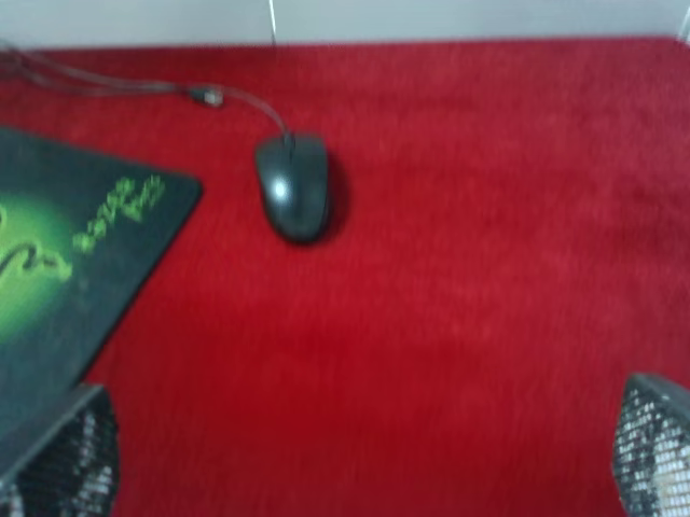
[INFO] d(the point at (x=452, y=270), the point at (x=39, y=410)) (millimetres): 290
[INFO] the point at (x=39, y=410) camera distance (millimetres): 417
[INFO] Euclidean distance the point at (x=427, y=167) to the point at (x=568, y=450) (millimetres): 251
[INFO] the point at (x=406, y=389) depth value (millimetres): 419
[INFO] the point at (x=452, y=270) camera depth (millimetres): 477
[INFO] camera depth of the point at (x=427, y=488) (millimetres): 381
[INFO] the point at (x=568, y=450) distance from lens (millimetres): 392
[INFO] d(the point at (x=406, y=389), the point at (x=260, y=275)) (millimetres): 138
